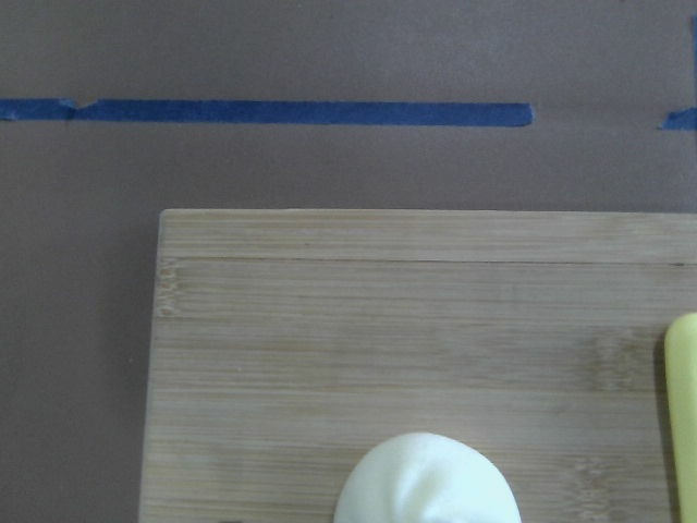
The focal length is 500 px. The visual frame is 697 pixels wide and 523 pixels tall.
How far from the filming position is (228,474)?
18.2cm

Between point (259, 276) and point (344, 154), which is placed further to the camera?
point (344, 154)

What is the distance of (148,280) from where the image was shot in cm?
20.7

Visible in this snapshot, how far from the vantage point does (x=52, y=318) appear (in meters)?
0.21

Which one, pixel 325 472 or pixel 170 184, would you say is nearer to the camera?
pixel 325 472

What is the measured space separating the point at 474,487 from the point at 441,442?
0.02 m

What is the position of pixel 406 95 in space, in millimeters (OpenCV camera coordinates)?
(24, -70, 213)

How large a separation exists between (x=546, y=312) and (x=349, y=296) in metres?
0.07

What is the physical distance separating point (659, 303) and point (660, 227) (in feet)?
0.09

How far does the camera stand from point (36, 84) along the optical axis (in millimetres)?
220

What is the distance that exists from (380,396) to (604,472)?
0.08 metres

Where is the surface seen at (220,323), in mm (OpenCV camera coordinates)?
(-48, 24, 189)

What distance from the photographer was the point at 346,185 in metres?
0.21

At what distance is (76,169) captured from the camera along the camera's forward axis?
0.21 m

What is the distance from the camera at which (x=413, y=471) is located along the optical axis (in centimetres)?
15.4

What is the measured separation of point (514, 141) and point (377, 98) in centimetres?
6.0

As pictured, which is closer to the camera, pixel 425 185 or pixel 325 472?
pixel 325 472

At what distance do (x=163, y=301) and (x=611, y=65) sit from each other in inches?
8.11

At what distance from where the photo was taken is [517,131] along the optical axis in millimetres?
209

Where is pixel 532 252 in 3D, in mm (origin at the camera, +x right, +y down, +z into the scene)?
(68, -3, 187)

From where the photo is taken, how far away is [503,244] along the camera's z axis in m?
0.19
